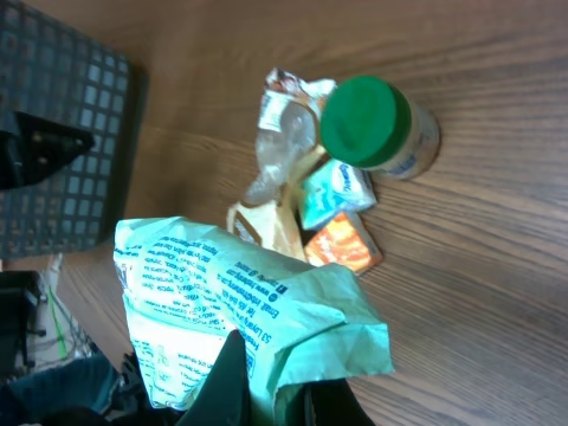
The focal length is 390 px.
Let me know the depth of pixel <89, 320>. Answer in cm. 76.9 centimetres
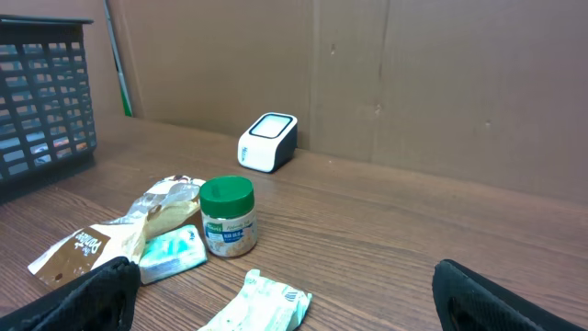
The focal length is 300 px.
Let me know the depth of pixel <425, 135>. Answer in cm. 56.6 centimetres
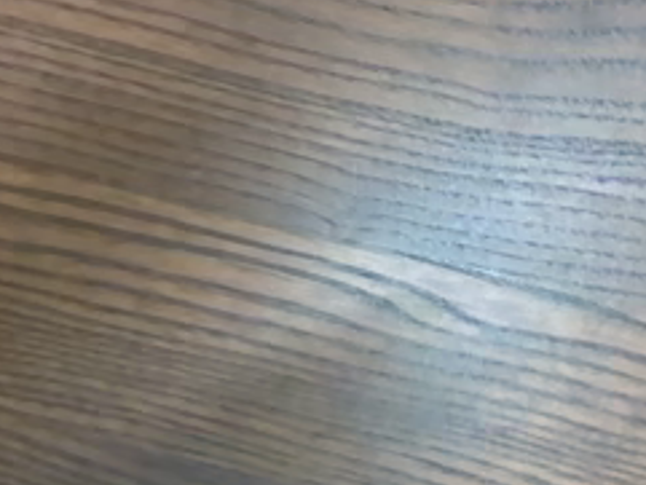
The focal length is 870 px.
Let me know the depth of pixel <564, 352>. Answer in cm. 25.7 centimetres
